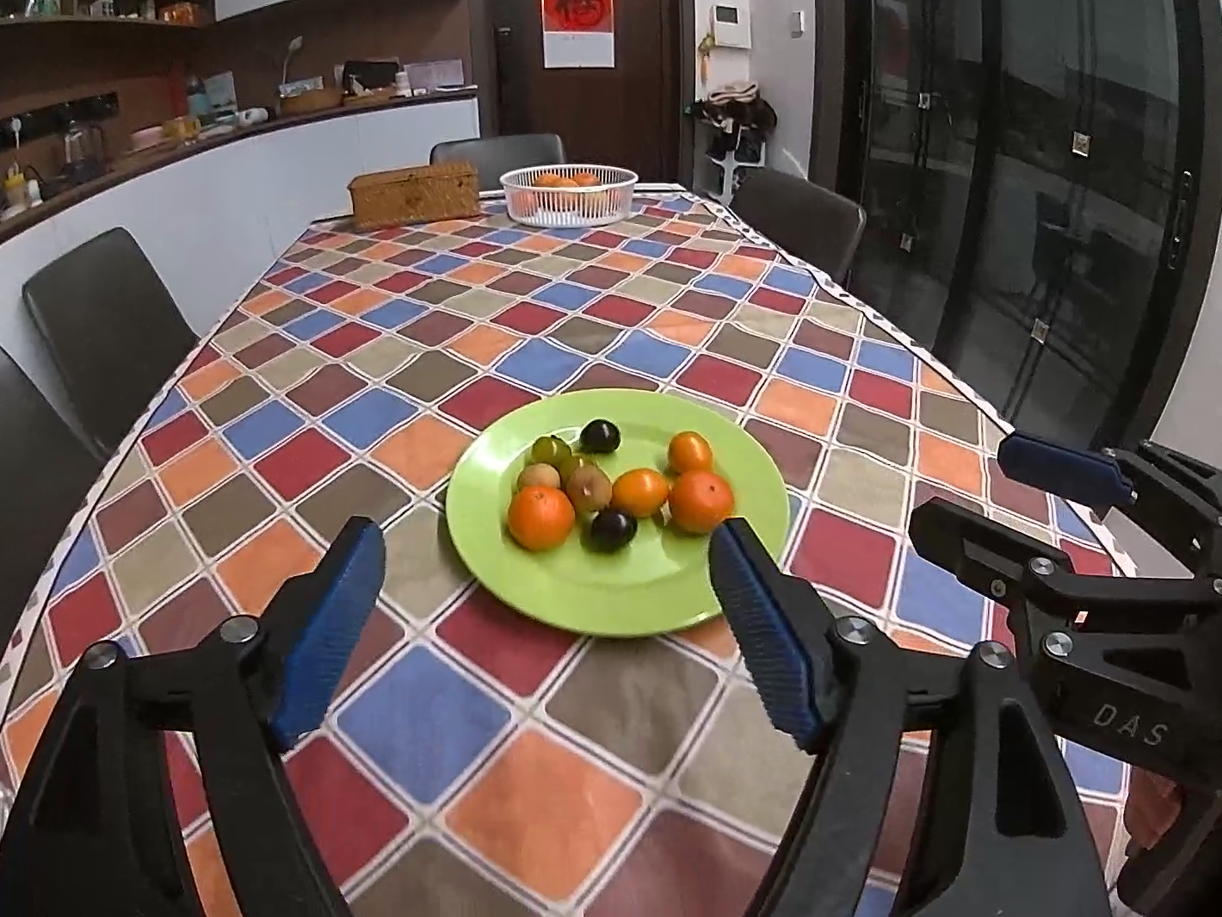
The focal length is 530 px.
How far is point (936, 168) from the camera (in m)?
1.239
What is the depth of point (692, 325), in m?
0.565
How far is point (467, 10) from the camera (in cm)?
179.1
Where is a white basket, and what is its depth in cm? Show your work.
Pixel: (545, 207)
Endpoints: (505, 196), (632, 196)
Span in pixels = 632 - 505 = 127 px
Real span: about 23.3 cm
Depth = focal length * real span / span in pixels = 530 * 23.3 / 127 = 97.2 cm
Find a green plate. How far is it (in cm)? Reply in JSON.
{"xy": [650, 588], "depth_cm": 27.6}
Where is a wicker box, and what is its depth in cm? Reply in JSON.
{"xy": [440, 191], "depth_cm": 96.4}
